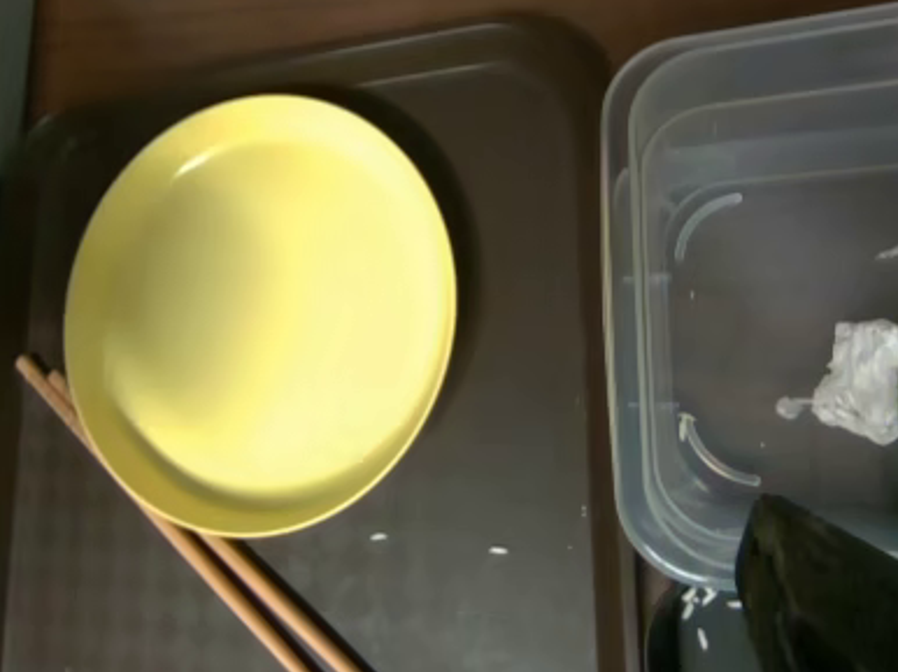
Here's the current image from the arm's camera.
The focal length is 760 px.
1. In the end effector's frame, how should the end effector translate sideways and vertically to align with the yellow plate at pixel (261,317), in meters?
Move 0.043m left and 0.080m down.
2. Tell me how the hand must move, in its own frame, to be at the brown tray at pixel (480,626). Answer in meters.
You'd move 0.045m right, 0.160m down and 0.129m forward.
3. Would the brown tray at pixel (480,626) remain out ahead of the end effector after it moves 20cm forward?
no
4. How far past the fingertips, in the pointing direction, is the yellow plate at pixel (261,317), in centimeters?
The yellow plate at pixel (261,317) is 22.3cm ahead.
